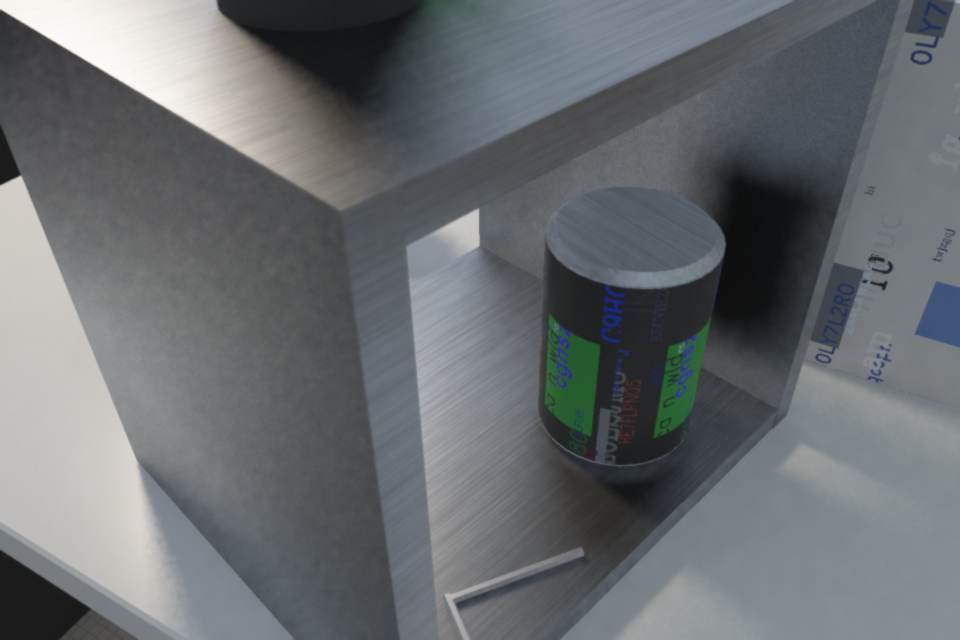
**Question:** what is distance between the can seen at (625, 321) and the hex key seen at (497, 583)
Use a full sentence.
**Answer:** The 3D distance between the can seen at (625, 321) and the hex key seen at (497, 583) comes to 0.117 m.

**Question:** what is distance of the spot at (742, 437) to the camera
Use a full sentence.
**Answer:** The distance from the camera to the spot at (742, 437) comes out to 0.397 m.

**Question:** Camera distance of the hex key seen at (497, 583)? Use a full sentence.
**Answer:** Seen from the camera, the hex key seen at (497, 583) lies at a depth of 0.332 m.

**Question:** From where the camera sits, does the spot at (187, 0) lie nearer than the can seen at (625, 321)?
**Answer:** yep

